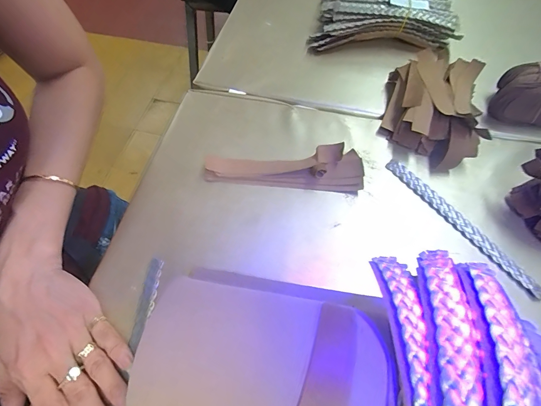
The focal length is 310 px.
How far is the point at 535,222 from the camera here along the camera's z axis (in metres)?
0.299

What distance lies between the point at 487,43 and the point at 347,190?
2.380 ft

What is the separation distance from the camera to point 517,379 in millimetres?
131

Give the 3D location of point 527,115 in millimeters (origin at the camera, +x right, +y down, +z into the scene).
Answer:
(282, -98, 359)

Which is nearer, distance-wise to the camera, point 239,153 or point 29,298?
point 29,298

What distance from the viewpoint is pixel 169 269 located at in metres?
0.275

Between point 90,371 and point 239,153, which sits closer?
point 90,371

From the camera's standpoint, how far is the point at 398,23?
0.400 m

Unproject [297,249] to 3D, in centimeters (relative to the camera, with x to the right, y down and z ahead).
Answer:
(2.4, 4.3, 29.1)

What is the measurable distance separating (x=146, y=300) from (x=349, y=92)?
33.3cm

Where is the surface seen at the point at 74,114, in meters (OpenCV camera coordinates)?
(-0.202, -0.091, 0.302)

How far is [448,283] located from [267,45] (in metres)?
0.405

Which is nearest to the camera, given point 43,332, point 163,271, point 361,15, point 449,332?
point 449,332

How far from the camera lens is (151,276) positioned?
0.270 m

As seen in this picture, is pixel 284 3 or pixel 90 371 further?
pixel 284 3

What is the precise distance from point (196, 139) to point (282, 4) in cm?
30.2

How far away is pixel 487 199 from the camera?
1.059 feet

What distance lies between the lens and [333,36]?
0.418m

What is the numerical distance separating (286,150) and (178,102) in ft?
3.520

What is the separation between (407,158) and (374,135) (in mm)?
44

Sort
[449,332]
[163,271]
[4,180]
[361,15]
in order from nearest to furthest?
[449,332] → [4,180] → [163,271] → [361,15]

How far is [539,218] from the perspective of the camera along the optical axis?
0.296 meters

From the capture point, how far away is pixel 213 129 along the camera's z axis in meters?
0.356
